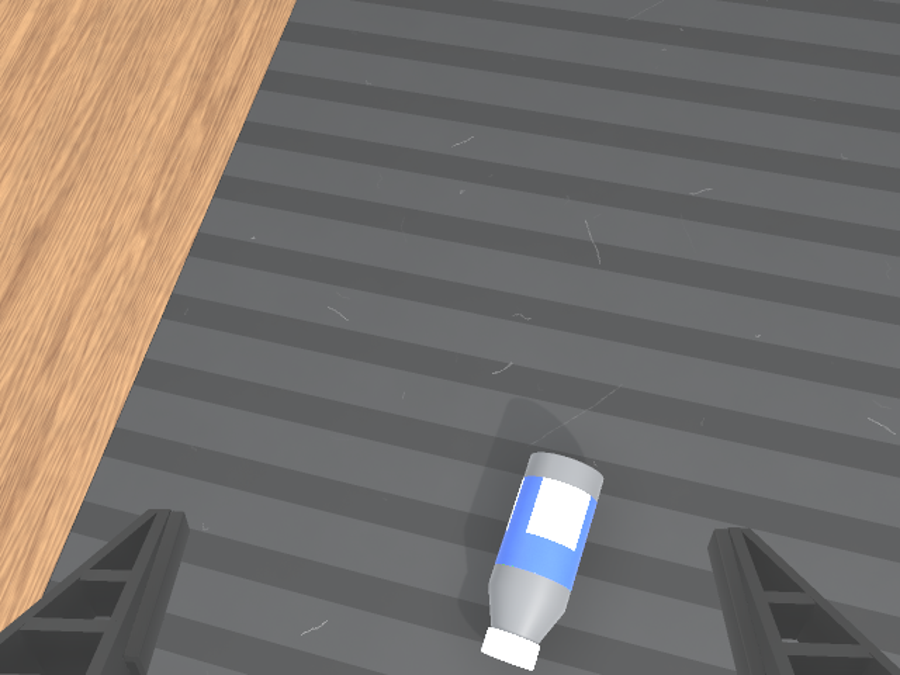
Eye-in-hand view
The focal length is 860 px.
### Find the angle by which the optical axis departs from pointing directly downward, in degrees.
24 deg

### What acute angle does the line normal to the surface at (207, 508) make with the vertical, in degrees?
0 deg

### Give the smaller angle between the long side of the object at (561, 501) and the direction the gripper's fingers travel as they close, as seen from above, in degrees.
72 deg

